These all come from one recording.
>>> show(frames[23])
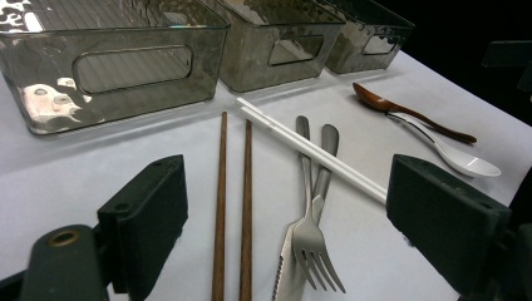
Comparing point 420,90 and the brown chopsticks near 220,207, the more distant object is point 420,90.
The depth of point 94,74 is 182 mm.
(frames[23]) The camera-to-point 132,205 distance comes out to 65 mm.
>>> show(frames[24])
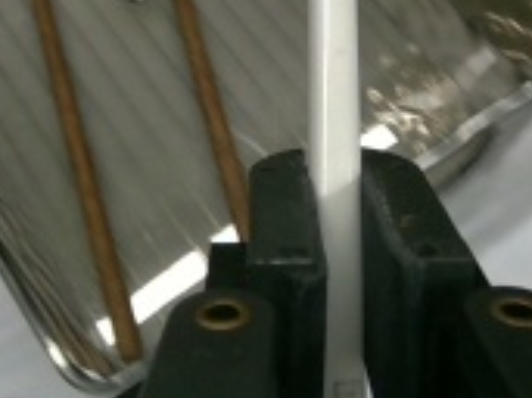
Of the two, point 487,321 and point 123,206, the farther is point 123,206.
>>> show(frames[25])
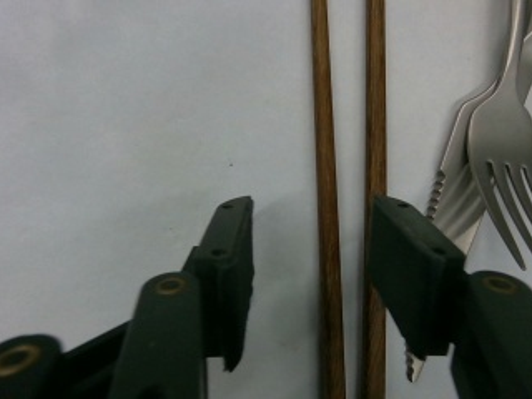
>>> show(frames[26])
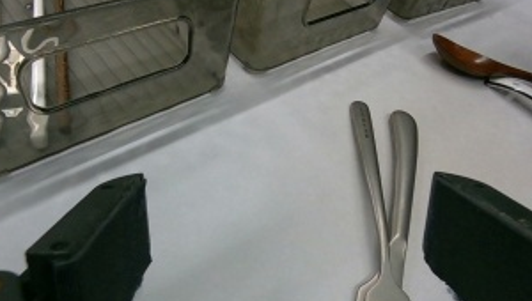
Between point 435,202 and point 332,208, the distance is 121 mm.
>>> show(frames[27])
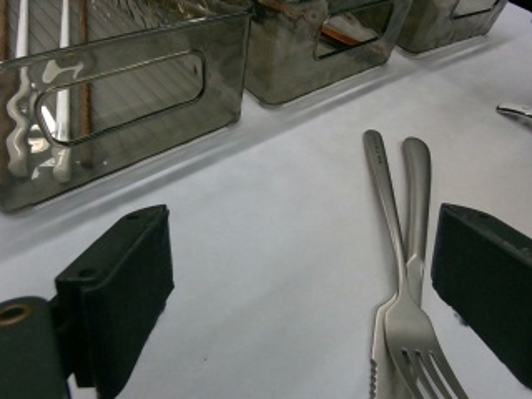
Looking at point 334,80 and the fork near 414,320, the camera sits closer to the fork near 414,320.
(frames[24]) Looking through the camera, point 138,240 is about 218 mm away.
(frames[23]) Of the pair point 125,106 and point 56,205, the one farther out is point 125,106.
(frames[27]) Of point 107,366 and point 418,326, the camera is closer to point 107,366.
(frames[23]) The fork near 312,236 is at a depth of 190 mm.
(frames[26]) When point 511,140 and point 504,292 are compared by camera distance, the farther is point 511,140.
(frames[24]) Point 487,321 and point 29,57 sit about 213 mm from each other.
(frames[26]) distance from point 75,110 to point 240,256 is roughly 106 mm
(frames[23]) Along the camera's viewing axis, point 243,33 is 247 mm out.
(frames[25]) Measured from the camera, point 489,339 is 55 mm away.
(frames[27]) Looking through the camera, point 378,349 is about 160 mm away.
